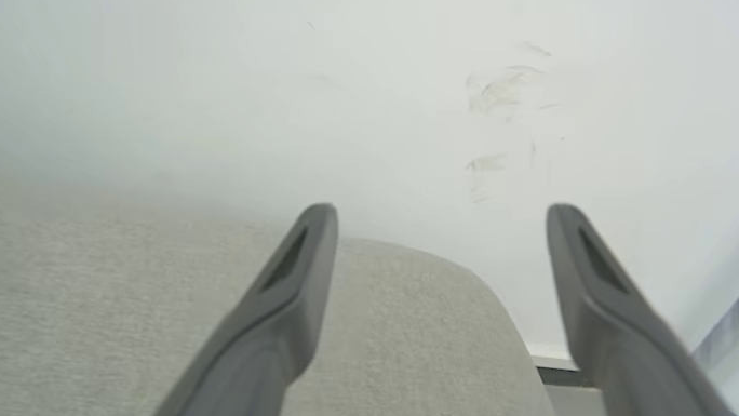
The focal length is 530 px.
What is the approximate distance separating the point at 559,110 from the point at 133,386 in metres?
0.489

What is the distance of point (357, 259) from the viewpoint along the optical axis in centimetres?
42.3

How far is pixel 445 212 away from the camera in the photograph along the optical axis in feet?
2.105

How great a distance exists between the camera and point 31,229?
1.143 feet

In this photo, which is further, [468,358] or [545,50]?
[545,50]

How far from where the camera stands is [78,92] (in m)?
0.533

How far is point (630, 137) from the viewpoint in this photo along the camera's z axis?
60.3cm

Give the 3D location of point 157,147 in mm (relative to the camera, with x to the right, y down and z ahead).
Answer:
(-217, -63, 569)

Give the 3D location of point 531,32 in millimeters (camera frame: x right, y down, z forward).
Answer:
(167, -182, 527)

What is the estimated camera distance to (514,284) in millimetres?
718

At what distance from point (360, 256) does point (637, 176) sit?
1.352ft

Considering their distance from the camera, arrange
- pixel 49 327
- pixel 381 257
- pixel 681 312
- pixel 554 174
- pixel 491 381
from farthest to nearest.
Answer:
pixel 681 312 → pixel 554 174 → pixel 381 257 → pixel 491 381 → pixel 49 327

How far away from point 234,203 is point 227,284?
271mm

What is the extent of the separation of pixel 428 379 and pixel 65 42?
1.452ft

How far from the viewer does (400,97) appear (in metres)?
0.557

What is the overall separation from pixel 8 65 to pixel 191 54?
6.49 inches

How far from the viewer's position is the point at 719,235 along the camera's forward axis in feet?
2.310

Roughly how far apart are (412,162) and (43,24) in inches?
14.68

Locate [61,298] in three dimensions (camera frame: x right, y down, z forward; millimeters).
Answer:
(-167, 49, 307)

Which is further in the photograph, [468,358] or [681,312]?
[681,312]

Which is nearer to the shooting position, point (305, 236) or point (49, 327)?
point (305, 236)

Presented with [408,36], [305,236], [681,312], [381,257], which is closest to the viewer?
[305,236]

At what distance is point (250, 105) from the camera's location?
0.551 metres
